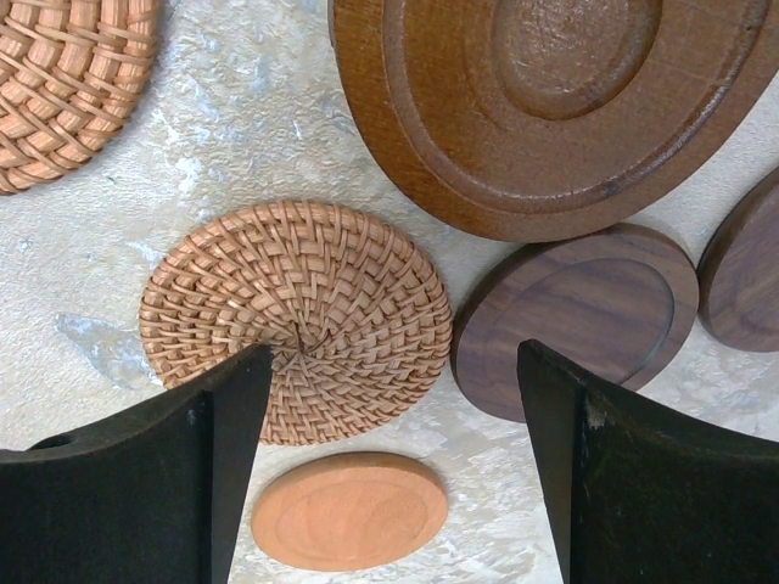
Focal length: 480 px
fingertip distance (the orange wooden coaster @ (358, 510)) - 10.6 cm
side shift to align with the ringed brown coaster @ (314, 280) - left: 2.3 cm
lateral correction for the woven coaster @ (77, 57) - left: 6.6 cm
end effector to the ringed brown coaster @ (314, 280) axial - 1.0 cm
